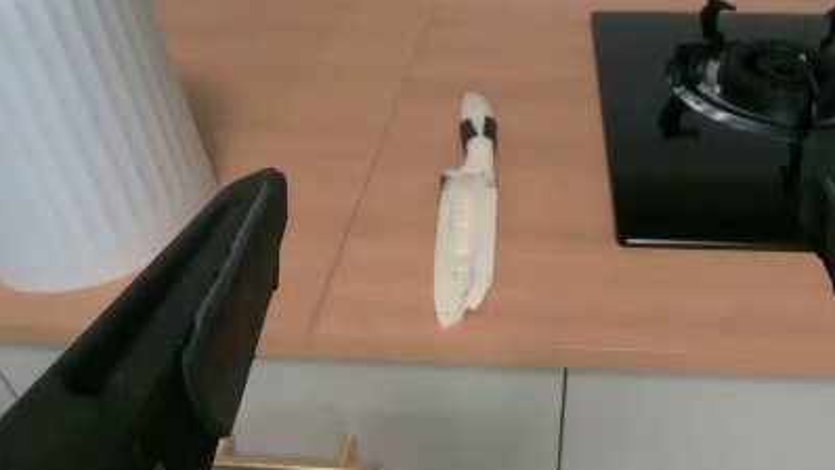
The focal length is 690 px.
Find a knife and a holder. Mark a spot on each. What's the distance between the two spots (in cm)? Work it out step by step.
Knife: pixel (466, 208), depth ≈ 49.8 cm
Holder: pixel (30, 103), depth ≈ 37.0 cm
Difference in the image plane ≈ 23.6 cm
Depth difference = 49.8 - 37.0 = 12.8 cm
Straight-line distance = √(difference in the image plane² + depth difference²) = √(23.6² + 12.8²) = 26.8 cm
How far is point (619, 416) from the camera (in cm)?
44.9
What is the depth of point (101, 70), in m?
0.395
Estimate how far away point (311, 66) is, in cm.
71.0
